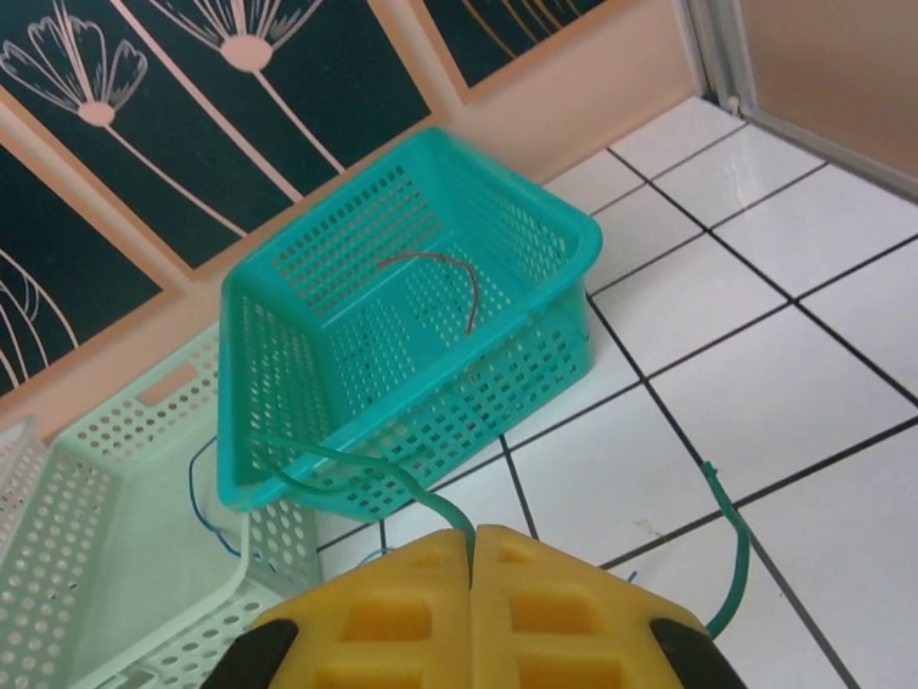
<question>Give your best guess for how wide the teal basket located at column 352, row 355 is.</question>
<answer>approximately 259 millimetres</answer>
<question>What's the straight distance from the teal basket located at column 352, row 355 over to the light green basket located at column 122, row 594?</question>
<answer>approximately 282 millimetres</answer>
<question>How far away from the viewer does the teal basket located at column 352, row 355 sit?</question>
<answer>approximately 548 millimetres</answer>
